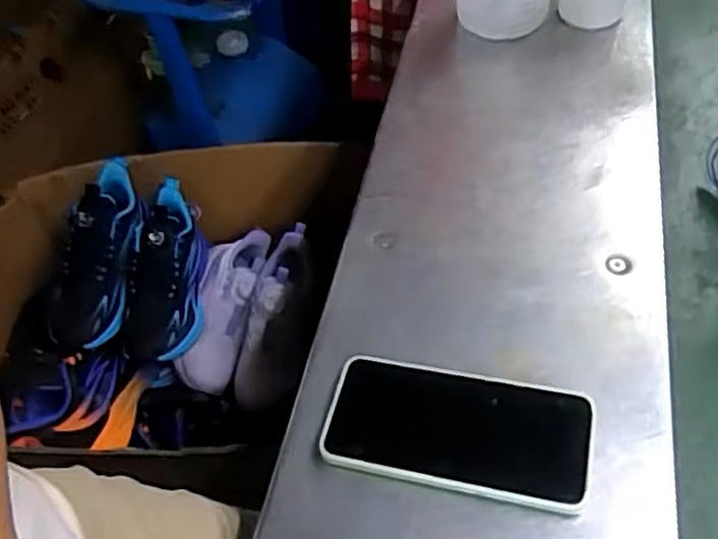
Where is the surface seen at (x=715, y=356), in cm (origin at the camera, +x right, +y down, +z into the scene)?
(24.5, 6.0, 48.9)

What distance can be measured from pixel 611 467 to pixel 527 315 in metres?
0.12

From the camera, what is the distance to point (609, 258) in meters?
0.52

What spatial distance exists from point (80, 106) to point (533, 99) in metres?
1.05

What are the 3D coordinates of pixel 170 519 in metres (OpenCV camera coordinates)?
(-0.123, 0.163, 0.464)

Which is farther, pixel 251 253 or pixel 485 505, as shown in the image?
pixel 251 253

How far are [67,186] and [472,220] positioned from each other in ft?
1.90

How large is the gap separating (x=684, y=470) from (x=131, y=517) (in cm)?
34.5

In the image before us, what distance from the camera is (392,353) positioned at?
483 mm

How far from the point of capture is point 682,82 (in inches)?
26.00

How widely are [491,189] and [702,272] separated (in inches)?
6.71

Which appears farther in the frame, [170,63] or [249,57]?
[249,57]

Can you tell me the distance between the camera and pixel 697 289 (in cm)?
51.9

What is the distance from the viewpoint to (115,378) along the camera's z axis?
0.84m

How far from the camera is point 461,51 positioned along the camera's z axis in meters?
0.71

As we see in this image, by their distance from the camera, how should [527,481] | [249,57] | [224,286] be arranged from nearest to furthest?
[527,481] → [224,286] → [249,57]

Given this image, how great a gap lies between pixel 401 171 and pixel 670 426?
0.29 metres

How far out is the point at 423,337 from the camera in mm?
492

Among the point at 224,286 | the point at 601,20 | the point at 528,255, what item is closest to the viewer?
the point at 528,255

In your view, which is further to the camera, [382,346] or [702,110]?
[702,110]

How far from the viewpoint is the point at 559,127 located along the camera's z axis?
611mm

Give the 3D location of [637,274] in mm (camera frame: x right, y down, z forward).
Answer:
(200, 3, 512)

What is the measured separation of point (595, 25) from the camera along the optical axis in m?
0.71
